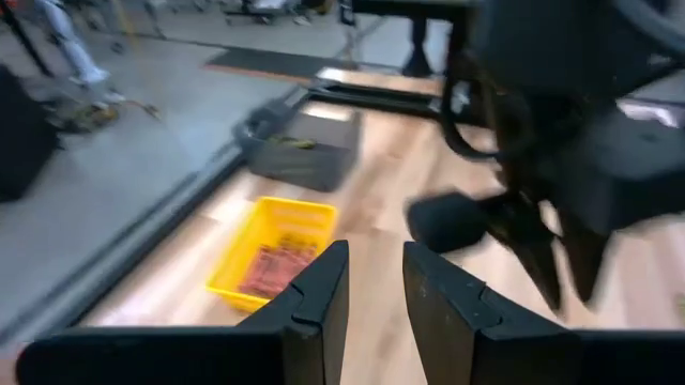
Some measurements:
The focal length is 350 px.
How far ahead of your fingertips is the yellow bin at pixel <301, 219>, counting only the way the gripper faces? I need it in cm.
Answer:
34.2
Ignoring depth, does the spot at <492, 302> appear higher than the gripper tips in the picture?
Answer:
no
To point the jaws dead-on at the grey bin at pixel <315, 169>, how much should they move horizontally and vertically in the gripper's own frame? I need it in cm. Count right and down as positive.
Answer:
[-5.8, 9.0]
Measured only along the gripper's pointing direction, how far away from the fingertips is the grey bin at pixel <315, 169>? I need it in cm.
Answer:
42.1
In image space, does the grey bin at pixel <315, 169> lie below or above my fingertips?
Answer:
above
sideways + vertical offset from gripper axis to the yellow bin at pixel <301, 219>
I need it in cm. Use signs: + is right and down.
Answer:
[-7.2, 13.9]
